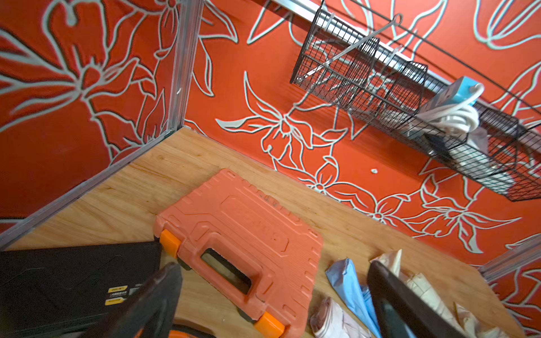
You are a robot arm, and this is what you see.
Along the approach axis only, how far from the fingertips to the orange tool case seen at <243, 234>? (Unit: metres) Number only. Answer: 0.176
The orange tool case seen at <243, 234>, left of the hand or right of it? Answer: left
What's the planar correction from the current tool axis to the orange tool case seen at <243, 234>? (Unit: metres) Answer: left by 0.052, down by 0.159
